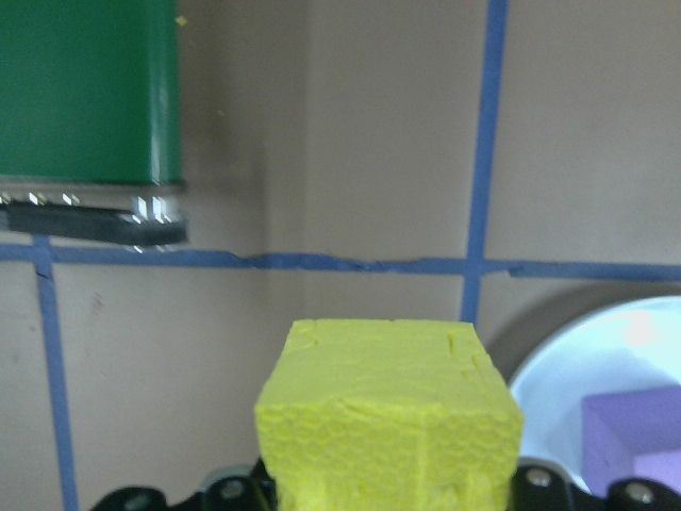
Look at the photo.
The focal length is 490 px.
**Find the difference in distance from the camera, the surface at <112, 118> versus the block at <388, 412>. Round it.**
9 cm

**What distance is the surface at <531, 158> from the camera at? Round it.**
26 cm

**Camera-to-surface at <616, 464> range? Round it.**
26 cm

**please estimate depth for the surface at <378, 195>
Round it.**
27 cm

